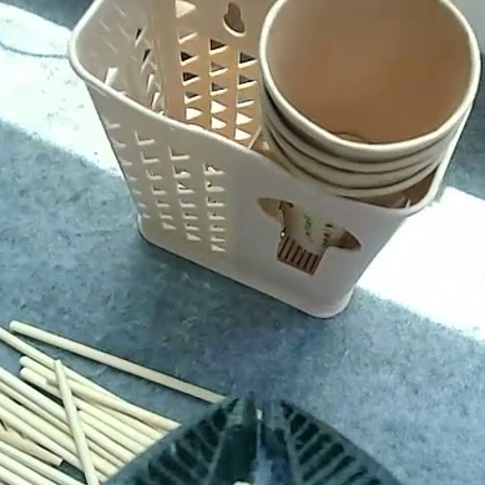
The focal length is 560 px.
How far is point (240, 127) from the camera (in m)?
0.320
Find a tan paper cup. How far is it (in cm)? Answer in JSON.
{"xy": [382, 74], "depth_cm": 23.4}
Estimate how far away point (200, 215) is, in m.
0.285
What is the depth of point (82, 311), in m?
0.338
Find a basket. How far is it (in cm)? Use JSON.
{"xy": [168, 67], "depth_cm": 28.5}
